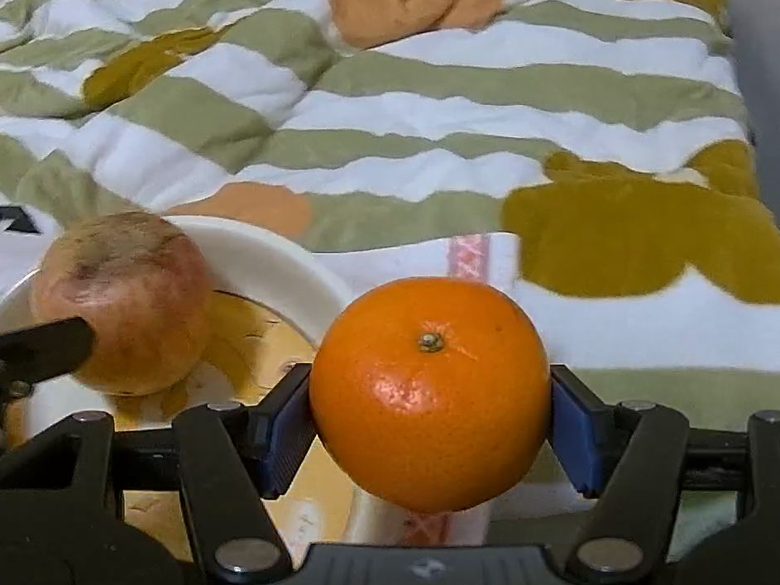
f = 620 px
Prompt: What gripper opening do I need for the orange at column 428, row 384? In millimeters, please.
Response: 49

Prompt: Say which is more distant from the camera: the orange at column 428, row 384 or the striped quilt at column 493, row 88.
Response: striped quilt

